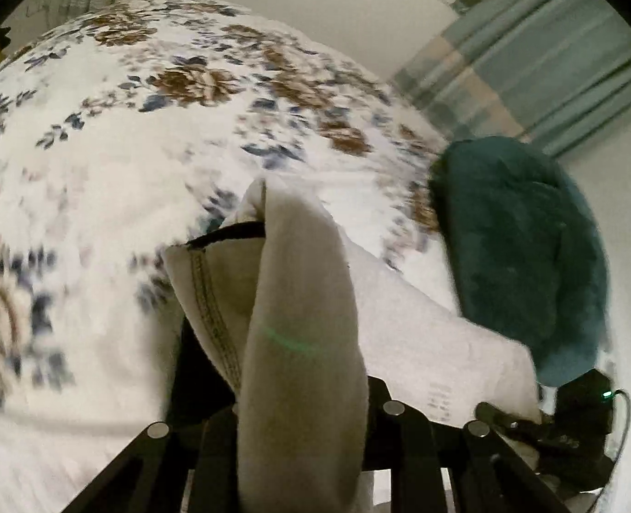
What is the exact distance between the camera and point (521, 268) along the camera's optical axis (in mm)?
463

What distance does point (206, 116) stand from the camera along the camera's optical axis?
36.2 cm

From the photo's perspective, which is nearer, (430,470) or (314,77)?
(430,470)

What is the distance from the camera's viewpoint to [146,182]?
27.3cm

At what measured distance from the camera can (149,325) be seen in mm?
219

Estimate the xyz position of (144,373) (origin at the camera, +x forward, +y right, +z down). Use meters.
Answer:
(0.198, -0.151, 0.100)

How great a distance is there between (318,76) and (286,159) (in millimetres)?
362

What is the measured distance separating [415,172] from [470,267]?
275 mm

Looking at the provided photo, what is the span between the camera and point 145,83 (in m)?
0.325

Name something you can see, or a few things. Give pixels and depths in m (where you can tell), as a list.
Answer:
- teal cloth (523, 253): 0.467 m
- floral bedsheet (83, 198): 0.221 m
- white garment (308, 336)

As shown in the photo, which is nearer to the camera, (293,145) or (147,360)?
(147,360)

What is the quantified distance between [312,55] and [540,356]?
3.238 feet

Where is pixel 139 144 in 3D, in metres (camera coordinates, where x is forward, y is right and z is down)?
(0.285, -0.220, -0.147)

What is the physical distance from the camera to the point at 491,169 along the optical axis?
1.638 feet

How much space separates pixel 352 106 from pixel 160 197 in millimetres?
521

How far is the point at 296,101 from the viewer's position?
498 mm

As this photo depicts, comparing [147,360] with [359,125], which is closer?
[147,360]

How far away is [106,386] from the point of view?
0.173 m
